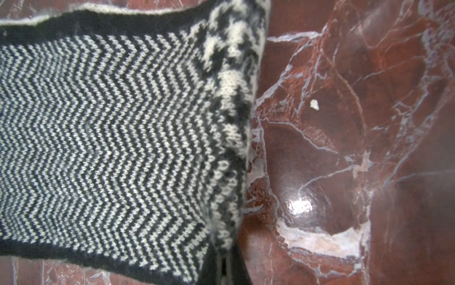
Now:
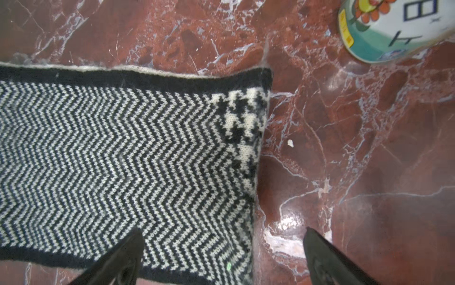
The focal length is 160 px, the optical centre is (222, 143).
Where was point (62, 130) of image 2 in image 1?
[22, 102]
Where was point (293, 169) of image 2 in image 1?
[317, 141]
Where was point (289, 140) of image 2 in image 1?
[313, 101]
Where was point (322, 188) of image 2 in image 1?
[359, 165]
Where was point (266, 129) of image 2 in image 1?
[279, 87]
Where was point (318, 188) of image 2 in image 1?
[354, 166]
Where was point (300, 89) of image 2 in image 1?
[330, 25]
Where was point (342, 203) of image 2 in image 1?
[388, 186]
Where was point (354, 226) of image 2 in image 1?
[404, 216]
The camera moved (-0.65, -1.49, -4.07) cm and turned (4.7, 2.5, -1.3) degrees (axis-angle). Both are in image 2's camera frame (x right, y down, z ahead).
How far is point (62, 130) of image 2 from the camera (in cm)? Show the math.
Same point in image 1: (22, 102)
Lens distortion: small
With the camera's turn undone = (22, 102) rotated by (-4.7, -2.5, 1.3) degrees = (8, 109)
Shift in x = 8 − 62 = -54 px
Pixels from centre = 8 − 222 = -214 px
Depth = (focal length × move right − pixels from centre × move ahead) / shift = (160 × (-0.65) − (-214) × (-4.07)) / (-54) = (-104 − 870.98) / (-54) = -974.98 / (-54) = 18.1 cm
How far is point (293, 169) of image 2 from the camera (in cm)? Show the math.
Same point in image 1: (317, 141)
Lens distortion: small
With the camera's turn undone = (317, 141) rotated by (-4.7, -2.5, 1.3) degrees = (308, 156)
Shift in x = 308 − 293 = 15 px
Pixels from centre = 308 − 222 = 86 px
Depth = (focal length × move right − pixels from centre × move ahead) / shift = (160 × (-0.65) − 86 × (-4.07)) / 15 = (-104 − (-350.02)) / 15 = 246.02 / 15 = 16.4 cm
